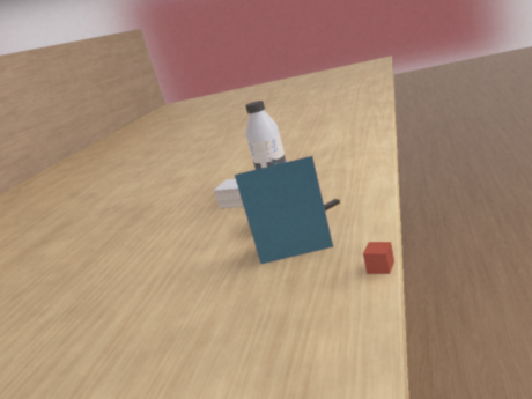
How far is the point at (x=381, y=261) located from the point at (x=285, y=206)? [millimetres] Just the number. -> 128
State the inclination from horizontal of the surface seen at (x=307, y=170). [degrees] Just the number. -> 90
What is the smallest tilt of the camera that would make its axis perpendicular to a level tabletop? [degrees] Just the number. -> 69
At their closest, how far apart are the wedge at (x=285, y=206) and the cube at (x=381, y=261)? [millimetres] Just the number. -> 63
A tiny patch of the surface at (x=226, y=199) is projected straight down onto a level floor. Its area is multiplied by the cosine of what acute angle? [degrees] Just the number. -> 90
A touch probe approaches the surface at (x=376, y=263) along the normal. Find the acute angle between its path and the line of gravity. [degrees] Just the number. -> 90
